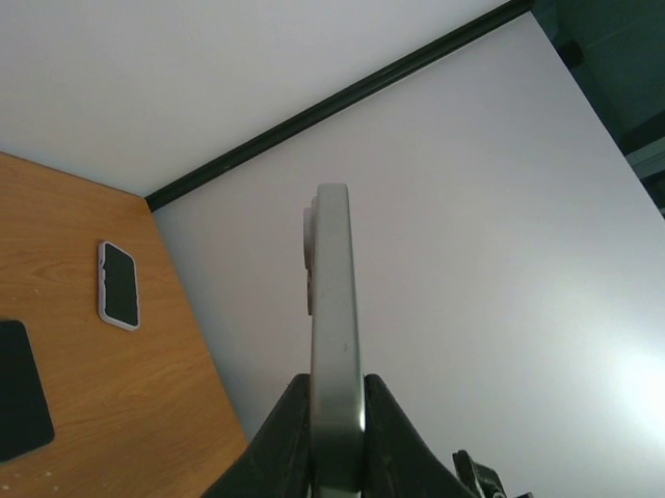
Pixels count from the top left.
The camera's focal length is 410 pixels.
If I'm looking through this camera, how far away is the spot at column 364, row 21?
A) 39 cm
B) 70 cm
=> B
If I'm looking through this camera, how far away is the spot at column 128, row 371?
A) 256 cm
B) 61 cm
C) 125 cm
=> B
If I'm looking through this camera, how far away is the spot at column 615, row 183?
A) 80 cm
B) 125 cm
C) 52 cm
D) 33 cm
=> A
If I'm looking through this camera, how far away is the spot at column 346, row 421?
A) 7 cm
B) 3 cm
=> A
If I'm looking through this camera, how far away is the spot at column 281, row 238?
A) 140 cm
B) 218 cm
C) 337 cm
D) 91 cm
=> D
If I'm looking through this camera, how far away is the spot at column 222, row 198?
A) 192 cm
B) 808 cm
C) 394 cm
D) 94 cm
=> D
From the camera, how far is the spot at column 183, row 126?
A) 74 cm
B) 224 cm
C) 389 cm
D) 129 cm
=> A
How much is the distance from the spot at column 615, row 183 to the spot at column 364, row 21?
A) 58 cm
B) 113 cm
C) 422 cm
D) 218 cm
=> A
